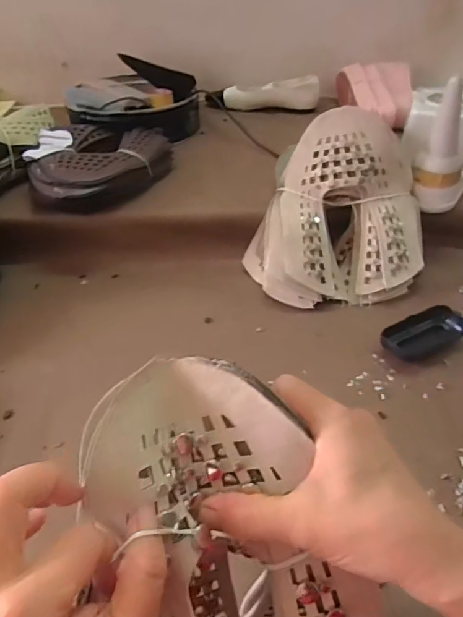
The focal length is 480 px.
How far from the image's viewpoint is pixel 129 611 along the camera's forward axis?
206 mm

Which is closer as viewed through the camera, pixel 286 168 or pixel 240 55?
pixel 286 168

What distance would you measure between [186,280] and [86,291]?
0.145 m

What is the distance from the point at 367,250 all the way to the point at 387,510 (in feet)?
1.596

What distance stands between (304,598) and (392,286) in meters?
0.454

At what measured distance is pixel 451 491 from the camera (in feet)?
1.500

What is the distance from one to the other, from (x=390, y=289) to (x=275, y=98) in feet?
1.886

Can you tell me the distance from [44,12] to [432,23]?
0.851 m

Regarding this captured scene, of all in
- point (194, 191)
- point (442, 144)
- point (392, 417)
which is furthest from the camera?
point (194, 191)

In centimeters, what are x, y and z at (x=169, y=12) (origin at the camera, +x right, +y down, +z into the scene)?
(-14.4, -69.2, 112.8)

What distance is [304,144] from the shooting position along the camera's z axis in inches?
26.49

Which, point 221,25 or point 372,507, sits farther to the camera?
point 221,25

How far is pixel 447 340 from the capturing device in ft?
1.954

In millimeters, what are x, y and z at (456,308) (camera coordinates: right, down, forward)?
(306, 0, 657)

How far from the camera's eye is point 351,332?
60.7 centimetres

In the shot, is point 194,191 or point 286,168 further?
point 194,191

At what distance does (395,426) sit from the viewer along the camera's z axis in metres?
0.515

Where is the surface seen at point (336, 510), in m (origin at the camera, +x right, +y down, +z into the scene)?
(0.052, 0.099, 0.238)

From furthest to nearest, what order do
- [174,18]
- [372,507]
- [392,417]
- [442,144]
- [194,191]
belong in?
[174,18] > [194,191] > [442,144] > [392,417] > [372,507]

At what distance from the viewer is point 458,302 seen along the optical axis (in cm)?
66.7

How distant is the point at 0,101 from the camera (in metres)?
1.110

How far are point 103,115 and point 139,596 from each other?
87.6cm

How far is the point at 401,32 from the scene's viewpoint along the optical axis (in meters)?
1.113
